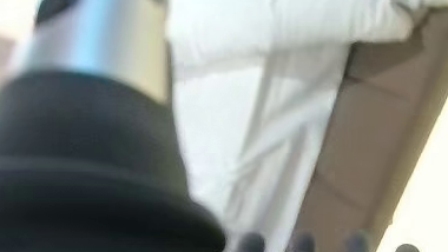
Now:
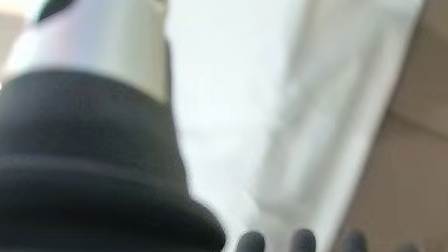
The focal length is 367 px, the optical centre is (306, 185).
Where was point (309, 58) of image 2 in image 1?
[257, 139]
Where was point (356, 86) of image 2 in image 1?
[291, 156]
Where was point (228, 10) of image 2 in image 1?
[213, 105]
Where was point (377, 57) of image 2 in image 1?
[305, 139]
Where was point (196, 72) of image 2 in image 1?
[193, 140]
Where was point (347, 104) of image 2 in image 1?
[285, 167]
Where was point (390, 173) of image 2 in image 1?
[315, 215]
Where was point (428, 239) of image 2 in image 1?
out of view
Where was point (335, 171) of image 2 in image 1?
[279, 211]
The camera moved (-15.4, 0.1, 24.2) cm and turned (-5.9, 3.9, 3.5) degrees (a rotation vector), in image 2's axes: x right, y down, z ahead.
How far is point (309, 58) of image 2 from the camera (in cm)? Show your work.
Match in image 1: (257, 139)
Lens distortion: small
Without the rotation = (257, 139) rotated by (5.9, -3.9, -3.5) degrees = (226, 103)
Disparity in x = 226 - 309 = -83 px
Pixels from centre = 226 - 306 = -80 px
Depth = (focal length * move right - pixels from centre * move ahead) / disparity = (367 * (-15.4) - (-80) * 24.2) / (-83) = (-5651.8 - (-1936)) / (-83) = -3715.8 / (-83) = 44.8 cm
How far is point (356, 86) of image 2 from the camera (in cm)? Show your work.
Match in image 1: (291, 156)
Lens distortion: small
Without the rotation = (291, 156) rotated by (5.9, -3.9, -3.5) degrees = (263, 119)
Disparity in x = 263 - 356 = -93 px
Pixels from centre = 263 - 306 = -43 px
Depth = (focal length * move right - pixels from centre * move ahead) / disparity = (367 * (-15.4) - (-43) * 24.2) / (-93) = (-5651.8 - (-1040.6)) / (-93) = -4611.2 / (-93) = 49.6 cm
